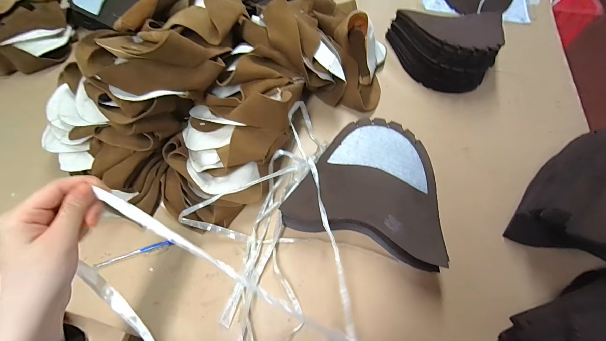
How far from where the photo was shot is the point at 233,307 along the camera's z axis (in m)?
0.398

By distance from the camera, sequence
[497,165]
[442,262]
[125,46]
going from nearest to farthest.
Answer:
[442,262] < [125,46] < [497,165]

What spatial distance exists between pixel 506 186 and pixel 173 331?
2.004 ft

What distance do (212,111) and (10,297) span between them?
0.337 meters

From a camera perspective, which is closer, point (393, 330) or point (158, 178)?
point (393, 330)

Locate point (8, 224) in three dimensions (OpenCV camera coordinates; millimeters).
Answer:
(-238, 44, 215)

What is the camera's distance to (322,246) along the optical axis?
1.459 feet

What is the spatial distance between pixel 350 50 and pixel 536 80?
0.424m

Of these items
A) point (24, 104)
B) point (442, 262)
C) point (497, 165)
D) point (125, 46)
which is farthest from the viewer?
point (24, 104)

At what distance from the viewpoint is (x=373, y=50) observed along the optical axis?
1.808ft

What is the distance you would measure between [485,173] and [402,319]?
32.0 centimetres

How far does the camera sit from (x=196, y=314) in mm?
395

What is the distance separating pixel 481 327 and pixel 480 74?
481 mm

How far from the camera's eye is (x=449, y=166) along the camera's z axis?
1.757 ft

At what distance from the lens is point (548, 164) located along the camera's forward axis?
447 mm

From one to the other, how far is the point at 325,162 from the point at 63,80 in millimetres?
488

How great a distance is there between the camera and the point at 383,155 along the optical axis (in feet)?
1.447

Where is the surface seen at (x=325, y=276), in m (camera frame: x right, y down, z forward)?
(0.036, 0.168, 0.421)

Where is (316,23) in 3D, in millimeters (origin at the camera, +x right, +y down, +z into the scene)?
(28, -304, 550)

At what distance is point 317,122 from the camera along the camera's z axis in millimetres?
581

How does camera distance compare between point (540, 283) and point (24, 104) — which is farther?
point (24, 104)

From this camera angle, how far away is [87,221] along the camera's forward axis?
0.803ft

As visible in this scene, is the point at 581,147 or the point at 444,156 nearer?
the point at 581,147
